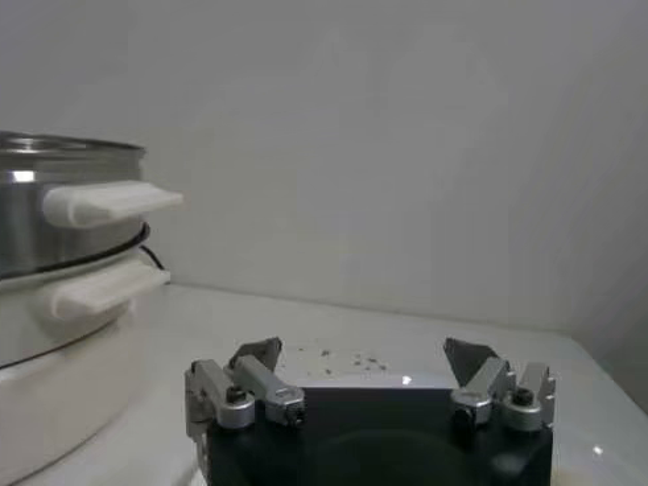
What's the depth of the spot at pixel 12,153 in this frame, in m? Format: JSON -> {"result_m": 0.246}
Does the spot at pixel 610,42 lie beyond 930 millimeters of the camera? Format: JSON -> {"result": false}
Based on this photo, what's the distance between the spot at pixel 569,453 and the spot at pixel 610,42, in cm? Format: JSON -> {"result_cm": 46.4}
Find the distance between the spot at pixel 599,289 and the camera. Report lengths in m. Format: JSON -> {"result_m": 0.564}
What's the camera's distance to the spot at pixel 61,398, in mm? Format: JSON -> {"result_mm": 300}
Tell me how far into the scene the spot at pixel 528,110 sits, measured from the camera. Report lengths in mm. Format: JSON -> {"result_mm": 534}
